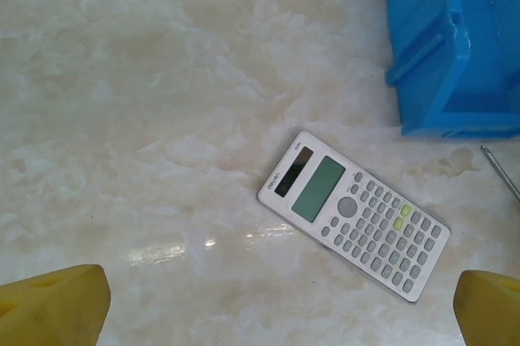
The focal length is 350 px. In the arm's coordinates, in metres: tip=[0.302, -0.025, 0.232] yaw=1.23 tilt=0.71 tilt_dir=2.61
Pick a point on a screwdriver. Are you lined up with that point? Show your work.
Screwdriver: at (515, 192)
Going straight down, the gripper lands at: (240, 257)
Offset right in the picture ≈ 0.278 m
Offset up in the picture ≈ 0.065 m
Picture right, in the arm's axes = (cos(yaw), sin(yaw)) = (cos(1.23), sin(1.23)) = (0.334, 0.942)
Picture up, in the arm's axes = (-sin(yaw), cos(yaw)) = (-0.942, 0.334)
Move = offset right · picture right + offset up · picture up = 0.278 · (0.334, 0.942) + 0.065 · (-0.942, 0.334) = (0.032, 0.284) m
Target = tip + move = (0.302, -0.025) + (0.032, 0.284) = (0.334, 0.259) m
Distance to move = √(0.032² + 0.284²) = 0.286 m
Lined up (within 0.02 m)? 0.286 ≥ 0.02, so no
